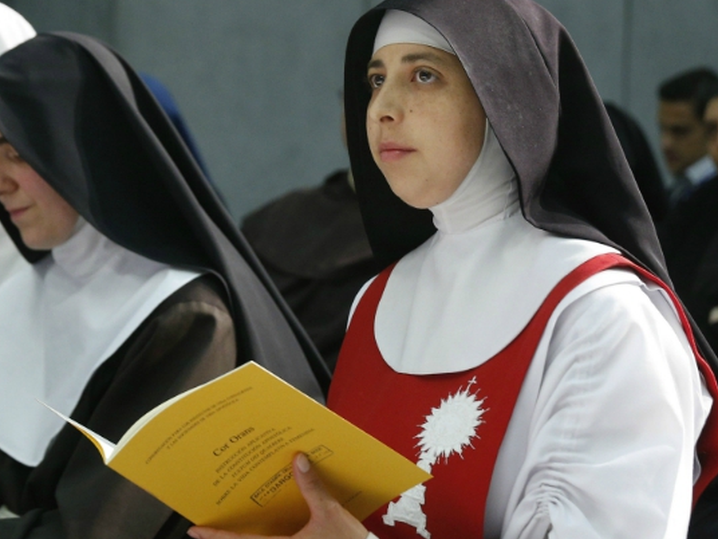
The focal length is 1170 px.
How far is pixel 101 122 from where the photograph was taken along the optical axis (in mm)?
2544

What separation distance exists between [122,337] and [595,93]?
112 centimetres

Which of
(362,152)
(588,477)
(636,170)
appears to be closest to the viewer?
(588,477)

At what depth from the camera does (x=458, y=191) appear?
1.91 metres

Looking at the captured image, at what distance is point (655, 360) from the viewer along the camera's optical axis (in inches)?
62.9

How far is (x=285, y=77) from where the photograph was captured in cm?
647

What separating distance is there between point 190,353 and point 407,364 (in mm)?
623

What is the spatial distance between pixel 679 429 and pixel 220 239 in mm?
1241

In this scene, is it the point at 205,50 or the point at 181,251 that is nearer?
the point at 181,251

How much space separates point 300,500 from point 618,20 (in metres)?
5.72

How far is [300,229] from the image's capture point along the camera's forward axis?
15.9 feet

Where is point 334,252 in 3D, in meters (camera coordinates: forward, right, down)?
(4.62, -0.10, -0.07)

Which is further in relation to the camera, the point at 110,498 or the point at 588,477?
the point at 110,498

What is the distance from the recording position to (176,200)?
248cm

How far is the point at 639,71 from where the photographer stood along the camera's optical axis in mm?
7031

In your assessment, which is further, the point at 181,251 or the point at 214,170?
the point at 214,170

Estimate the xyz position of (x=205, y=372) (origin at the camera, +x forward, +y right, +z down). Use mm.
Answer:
(2326, -305, 204)

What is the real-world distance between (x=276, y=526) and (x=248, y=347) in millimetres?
677

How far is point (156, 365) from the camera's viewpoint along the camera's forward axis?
236cm

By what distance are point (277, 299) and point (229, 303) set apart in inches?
9.9

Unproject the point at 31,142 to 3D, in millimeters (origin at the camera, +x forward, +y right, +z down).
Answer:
(2485, -697, -269)

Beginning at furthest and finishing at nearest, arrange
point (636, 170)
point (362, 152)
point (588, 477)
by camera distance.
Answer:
1. point (636, 170)
2. point (362, 152)
3. point (588, 477)

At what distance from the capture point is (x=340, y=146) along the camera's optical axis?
21.7 feet
